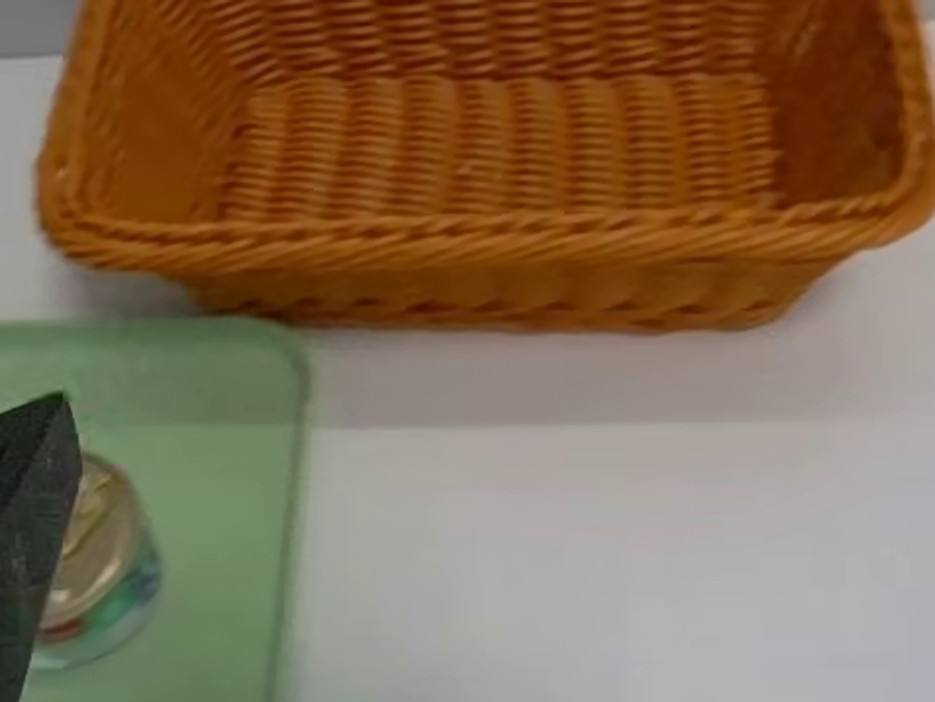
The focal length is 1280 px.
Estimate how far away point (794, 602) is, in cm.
41.5
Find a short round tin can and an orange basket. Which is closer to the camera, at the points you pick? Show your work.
Short round tin can: at (102, 591), depth ≈ 40.0 cm
Orange basket: at (479, 95), depth ≈ 53.5 cm
Comparison: 40.0 < 53.5
Closer to the camera: short round tin can
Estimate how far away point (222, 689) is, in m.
0.415
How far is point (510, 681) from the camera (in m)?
0.410
